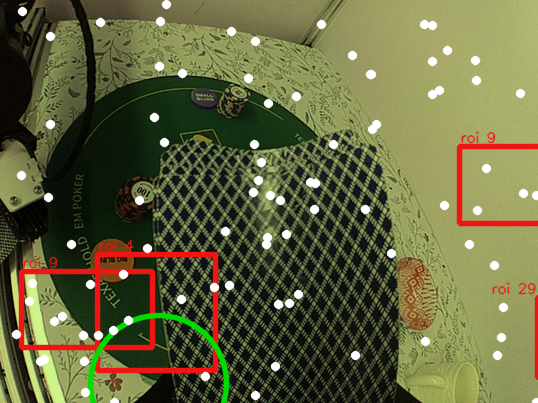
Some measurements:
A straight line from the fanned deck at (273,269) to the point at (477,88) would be 60.8 centimeters long.
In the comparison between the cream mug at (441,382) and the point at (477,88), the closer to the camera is the cream mug at (441,382).
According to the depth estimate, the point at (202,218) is 6.9 centimeters from the camera.
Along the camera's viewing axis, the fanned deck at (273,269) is 6.9 centimeters out.
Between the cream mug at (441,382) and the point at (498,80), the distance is 54.0 centimeters.
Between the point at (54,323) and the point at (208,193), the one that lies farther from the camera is the point at (54,323).
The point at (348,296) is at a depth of 6.4 centimeters.
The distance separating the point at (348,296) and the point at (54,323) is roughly 29.4 centimeters.
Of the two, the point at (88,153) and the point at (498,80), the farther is the point at (498,80).
